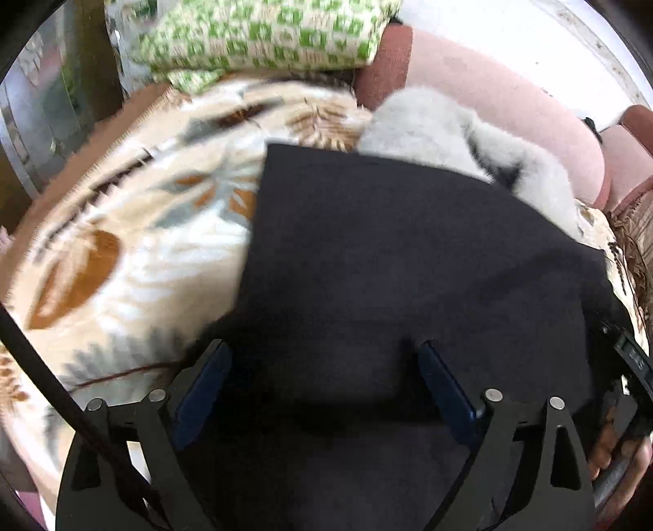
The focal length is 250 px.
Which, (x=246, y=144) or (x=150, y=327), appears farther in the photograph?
(x=246, y=144)

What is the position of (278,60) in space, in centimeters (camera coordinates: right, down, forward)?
(-8.3, -37.8, 32.4)

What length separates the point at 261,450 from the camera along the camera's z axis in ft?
0.302

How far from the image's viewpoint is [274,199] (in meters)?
0.160

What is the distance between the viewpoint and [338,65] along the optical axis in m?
0.324

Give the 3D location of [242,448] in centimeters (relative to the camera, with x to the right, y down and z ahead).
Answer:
(-3.9, 8.2, 9.2)

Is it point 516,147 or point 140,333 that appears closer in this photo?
point 140,333

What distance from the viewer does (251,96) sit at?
0.328 meters

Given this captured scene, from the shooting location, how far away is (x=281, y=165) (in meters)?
0.174

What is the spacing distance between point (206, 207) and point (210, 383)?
0.164 meters

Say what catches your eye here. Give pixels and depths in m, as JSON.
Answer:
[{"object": "leaf-patterned blanket", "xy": [135, 229], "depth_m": 0.171}, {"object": "pink padded bolster", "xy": [502, 110], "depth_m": 0.336}, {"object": "large black coat", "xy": [408, 253], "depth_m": 0.139}]

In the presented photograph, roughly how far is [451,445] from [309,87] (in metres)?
0.507

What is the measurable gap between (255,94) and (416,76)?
11.91 inches

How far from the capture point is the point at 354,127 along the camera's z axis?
0.327m

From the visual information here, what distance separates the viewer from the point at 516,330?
0.114 meters

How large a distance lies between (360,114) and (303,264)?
1.148 feet

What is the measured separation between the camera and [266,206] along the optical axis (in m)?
0.158

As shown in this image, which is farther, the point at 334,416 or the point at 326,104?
the point at 326,104
